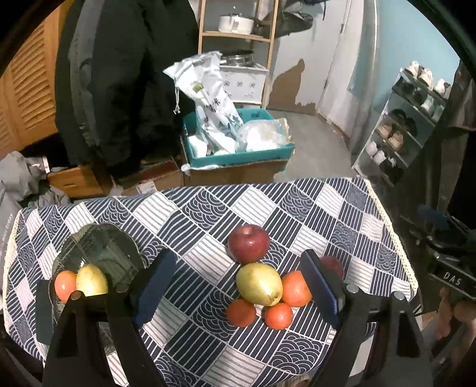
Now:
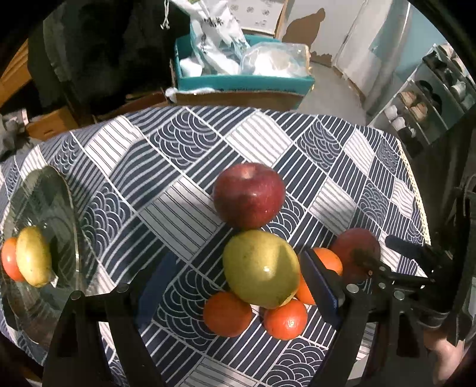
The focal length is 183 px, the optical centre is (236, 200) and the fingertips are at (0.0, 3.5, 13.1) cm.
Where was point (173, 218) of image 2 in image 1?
[203, 260]
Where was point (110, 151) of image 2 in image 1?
[154, 217]
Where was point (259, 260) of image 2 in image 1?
[257, 277]
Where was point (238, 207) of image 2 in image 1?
[243, 250]
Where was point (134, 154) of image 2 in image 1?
[174, 220]
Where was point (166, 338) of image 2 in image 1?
[202, 333]
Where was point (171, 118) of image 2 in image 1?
[194, 195]
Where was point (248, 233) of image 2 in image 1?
[249, 264]
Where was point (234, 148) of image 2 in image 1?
[237, 215]
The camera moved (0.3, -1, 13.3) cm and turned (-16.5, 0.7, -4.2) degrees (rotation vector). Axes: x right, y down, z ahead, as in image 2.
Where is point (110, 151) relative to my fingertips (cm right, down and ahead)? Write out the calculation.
Match in image 1: (154, 217)
Lens distortion: too large to triangulate
Depth by eye ≈ 18.9 cm
Right of the camera ≈ -16.4 cm
Down from the camera ≈ -6.3 cm
From the fingertips = (right, down, depth) - fingertips = (-16.4, -6.3, 18.9) - (0.0, 3.5, 13.1) = (-16.4, -9.8, 5.8) cm
Would the fingertips close on that exact spot? no
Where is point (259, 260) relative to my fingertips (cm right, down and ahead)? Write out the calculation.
Match in image 1: (257, 277)
Lens distortion: too large to triangulate
Depth by eye ≈ 13.9 cm
Right of the camera ≈ 1.8 cm
Down from the camera ≈ 4.8 cm
From the fingertips = (right, down, depth) - fingertips = (1.8, 4.8, 13.9) - (0.0, 3.5, 13.1) = (1.8, 1.3, 0.8) cm
Would the fingertips close on that exact spot? maybe
